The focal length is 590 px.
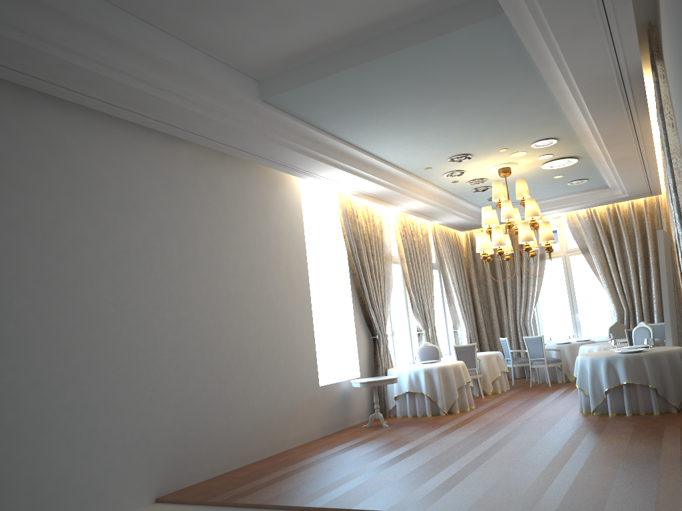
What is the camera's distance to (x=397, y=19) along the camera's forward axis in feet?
19.5

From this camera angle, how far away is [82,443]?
561 centimetres

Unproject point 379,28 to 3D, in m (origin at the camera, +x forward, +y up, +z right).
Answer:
(6.08, 2.33, 0.40)

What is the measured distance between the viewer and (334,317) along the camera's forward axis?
35.6ft

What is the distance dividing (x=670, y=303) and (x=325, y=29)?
22.1ft

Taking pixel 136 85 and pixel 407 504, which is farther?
pixel 136 85

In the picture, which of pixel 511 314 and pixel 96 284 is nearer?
pixel 96 284

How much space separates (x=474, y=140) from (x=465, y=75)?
2.51 meters

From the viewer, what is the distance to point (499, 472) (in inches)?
229

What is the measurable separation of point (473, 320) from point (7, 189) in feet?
41.1

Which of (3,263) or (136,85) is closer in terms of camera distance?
(3,263)

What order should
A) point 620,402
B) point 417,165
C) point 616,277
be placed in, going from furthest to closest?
1. point 616,277
2. point 417,165
3. point 620,402

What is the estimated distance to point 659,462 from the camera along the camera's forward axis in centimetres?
557

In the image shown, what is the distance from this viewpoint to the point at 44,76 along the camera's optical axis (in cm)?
532

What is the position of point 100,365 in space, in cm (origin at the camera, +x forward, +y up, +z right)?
(592, -110, -241)

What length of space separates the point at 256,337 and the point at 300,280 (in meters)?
1.47

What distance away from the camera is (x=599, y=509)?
4.40 m

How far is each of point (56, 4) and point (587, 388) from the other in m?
8.25

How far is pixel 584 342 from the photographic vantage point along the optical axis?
13.4m

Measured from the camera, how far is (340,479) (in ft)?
20.4

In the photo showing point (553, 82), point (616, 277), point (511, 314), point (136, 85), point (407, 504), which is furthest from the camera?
point (511, 314)

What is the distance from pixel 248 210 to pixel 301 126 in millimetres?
1487

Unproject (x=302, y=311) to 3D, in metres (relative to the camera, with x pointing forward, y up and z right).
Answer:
(9.22, -0.87, -0.61)
